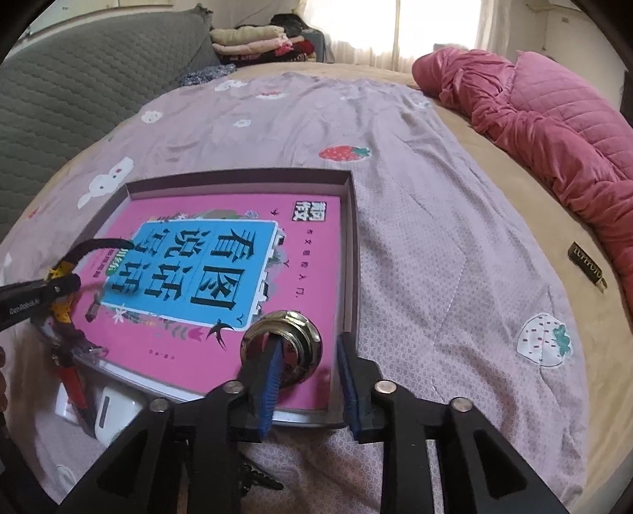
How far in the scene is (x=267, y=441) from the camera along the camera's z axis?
119 millimetres

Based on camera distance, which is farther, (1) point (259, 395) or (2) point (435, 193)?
(2) point (435, 193)

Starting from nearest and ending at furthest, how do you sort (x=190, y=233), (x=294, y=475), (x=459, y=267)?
1. (x=294, y=475)
2. (x=459, y=267)
3. (x=190, y=233)

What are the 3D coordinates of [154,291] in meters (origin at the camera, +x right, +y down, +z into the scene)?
(-0.138, 0.027, 0.180)

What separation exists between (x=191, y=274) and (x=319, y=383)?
136mm

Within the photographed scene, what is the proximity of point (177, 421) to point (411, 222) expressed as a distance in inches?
9.79

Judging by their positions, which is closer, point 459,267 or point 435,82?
point 459,267

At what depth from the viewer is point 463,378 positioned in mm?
140

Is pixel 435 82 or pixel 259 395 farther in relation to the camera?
pixel 435 82

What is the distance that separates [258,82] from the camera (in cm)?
69.0

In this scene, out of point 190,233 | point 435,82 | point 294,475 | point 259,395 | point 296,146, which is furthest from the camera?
point 435,82

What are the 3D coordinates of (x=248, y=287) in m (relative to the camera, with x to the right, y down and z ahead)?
(-0.052, 0.023, 0.186)

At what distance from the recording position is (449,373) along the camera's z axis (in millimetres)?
145

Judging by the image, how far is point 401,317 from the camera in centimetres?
17.3

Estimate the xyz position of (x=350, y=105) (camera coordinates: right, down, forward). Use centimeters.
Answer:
(8.0, -35.4, 50.8)

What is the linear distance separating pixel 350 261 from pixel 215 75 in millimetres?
1447

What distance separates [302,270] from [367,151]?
0.804 ft

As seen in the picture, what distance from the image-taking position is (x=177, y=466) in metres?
0.046

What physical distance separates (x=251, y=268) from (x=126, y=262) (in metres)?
0.143

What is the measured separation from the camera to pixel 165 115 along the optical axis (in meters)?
0.545

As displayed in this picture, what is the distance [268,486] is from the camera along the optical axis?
9.8 cm

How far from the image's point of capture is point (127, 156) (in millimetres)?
388

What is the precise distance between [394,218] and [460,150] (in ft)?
0.993
